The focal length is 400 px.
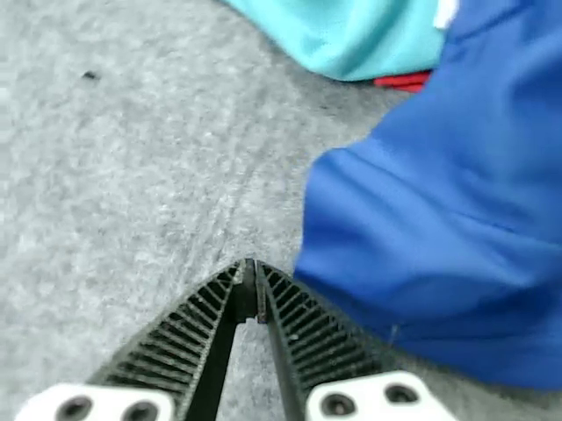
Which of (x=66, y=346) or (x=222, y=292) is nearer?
(x=222, y=292)

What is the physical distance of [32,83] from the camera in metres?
0.17

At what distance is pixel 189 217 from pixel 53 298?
0.201ft

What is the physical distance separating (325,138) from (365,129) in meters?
0.01

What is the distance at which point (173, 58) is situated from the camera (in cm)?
16.1

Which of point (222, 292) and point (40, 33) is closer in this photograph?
point (222, 292)

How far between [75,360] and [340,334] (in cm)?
10.8

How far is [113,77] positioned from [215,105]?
46mm

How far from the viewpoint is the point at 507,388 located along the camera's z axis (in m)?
0.12

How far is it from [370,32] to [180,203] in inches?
3.51

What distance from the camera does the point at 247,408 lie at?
0.443ft

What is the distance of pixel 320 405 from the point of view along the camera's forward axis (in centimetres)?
7.2

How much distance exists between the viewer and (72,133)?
0.16 m

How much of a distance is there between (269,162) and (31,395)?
12.4 cm

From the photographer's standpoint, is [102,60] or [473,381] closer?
[473,381]

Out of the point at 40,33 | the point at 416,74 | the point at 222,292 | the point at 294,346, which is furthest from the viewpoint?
the point at 40,33

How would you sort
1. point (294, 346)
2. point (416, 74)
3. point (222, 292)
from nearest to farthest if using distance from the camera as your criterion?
point (294, 346), point (222, 292), point (416, 74)

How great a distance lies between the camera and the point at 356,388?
0.07m

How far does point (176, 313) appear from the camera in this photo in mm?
100

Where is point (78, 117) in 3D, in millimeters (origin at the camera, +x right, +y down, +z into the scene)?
(-78, -35, 164)

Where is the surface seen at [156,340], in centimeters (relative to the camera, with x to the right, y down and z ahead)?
(-2.6, 3.1, 9.1)

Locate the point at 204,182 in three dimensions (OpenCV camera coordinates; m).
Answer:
(-0.025, -0.008, 0.151)

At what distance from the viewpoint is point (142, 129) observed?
15.8 centimetres
